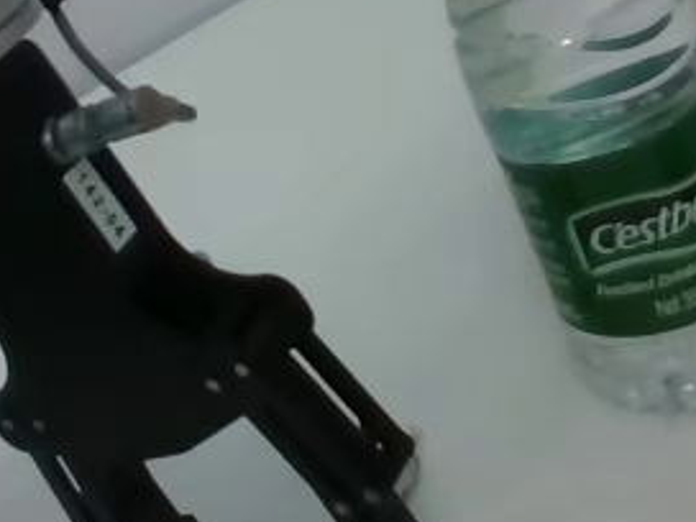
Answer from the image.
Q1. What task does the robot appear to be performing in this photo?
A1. The robot appears to be approaching a water bottle, possibly in order to grasp it.

Q2. Verify: the surface at <459, 101> has smaller depth from the camera than the bottle at pixel <625, 177>. Return a boolean.
A2. false

Q3. How far from the camera would you say the surface at <577, 78> is?
A3. about 358 mm

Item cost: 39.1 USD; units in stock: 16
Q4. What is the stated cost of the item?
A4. 39.1 USD

Q5. closest to cam between the surface at <323, 431> and the surface at <323, 31>?
A5. the surface at <323, 431>

Q6. need distance the surface at <323, 31> to the surface at <241, 14>
A6. about 97 mm

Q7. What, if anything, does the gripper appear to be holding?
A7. The gripper does not appear to be holding anything.

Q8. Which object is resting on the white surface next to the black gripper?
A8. A clear plastic bottle with a green label is resting on the white surface next to the gripper.

